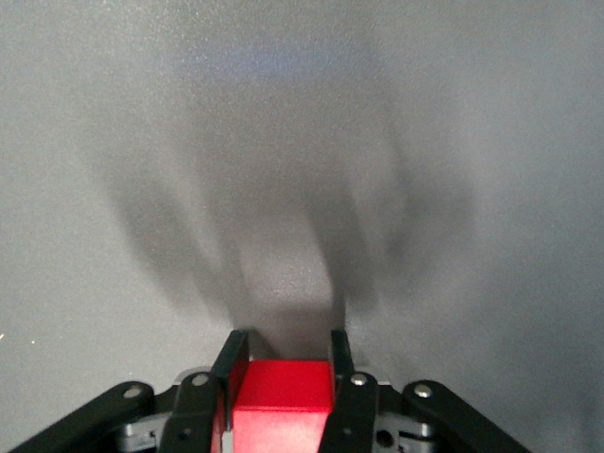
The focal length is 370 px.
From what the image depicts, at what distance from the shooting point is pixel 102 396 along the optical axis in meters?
0.108

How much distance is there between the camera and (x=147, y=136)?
0.444 ft

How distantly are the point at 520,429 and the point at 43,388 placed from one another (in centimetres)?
22.3

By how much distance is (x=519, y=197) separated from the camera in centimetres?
14.6

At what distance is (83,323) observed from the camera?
154mm

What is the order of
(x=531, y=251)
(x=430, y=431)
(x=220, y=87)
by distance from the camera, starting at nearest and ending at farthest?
(x=430, y=431) < (x=220, y=87) < (x=531, y=251)

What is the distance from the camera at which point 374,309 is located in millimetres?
157

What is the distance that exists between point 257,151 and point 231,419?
0.309 feet

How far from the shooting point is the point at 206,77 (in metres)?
0.131

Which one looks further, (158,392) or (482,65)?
(158,392)

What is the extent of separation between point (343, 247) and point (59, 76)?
122 mm

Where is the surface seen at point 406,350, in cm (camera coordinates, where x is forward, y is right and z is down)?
(16.3, 4.5, 5.5)

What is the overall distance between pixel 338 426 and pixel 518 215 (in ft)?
0.370

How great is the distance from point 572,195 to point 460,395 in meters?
0.101

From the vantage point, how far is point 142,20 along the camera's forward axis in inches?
4.96

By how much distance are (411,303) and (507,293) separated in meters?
0.042

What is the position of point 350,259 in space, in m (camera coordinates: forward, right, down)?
(0.151, 0.019, 0.013)

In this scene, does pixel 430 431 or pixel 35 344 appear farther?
pixel 35 344

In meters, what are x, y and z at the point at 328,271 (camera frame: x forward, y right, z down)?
(0.152, 0.010, 0.018)

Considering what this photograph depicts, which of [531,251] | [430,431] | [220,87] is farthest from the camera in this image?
[531,251]

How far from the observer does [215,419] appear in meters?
0.097

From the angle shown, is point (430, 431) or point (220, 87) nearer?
point (430, 431)

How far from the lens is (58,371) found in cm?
15.9
